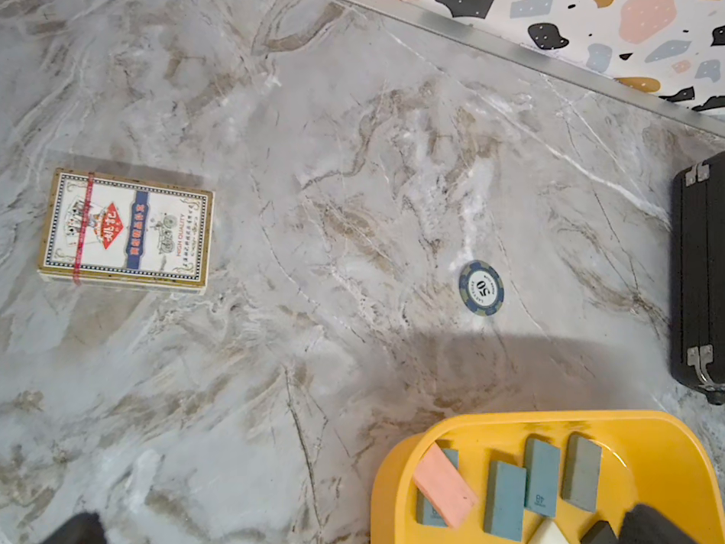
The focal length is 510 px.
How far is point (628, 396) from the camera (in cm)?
42.6
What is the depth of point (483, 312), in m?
0.393
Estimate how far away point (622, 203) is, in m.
0.489
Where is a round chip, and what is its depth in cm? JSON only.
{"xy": [481, 287], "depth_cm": 39.9}
